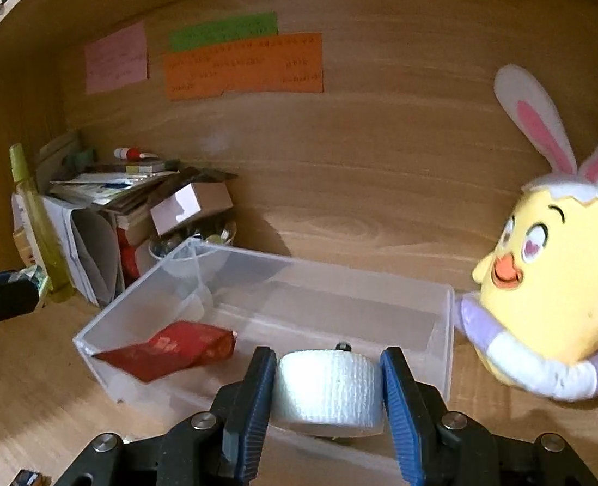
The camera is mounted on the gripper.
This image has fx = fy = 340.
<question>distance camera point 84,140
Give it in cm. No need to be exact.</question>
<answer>47 cm.</answer>
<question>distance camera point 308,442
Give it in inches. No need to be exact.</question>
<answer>6 in.</answer>
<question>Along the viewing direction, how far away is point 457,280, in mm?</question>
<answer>351 mm.</answer>
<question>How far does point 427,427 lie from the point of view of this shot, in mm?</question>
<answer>66 mm.</answer>
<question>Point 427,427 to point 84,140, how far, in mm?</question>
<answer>604 mm.</answer>
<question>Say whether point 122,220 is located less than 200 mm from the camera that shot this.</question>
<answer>No.</answer>
